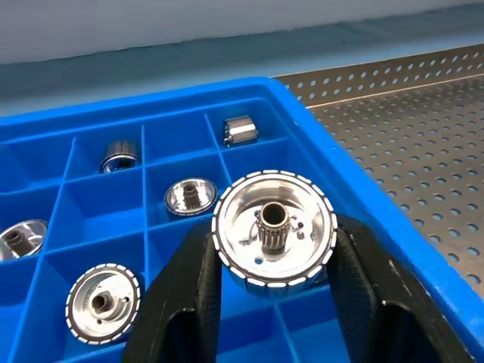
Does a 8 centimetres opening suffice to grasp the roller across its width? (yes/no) yes
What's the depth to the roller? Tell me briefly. The z-distance from the camera to the roller is 8.5 centimetres.
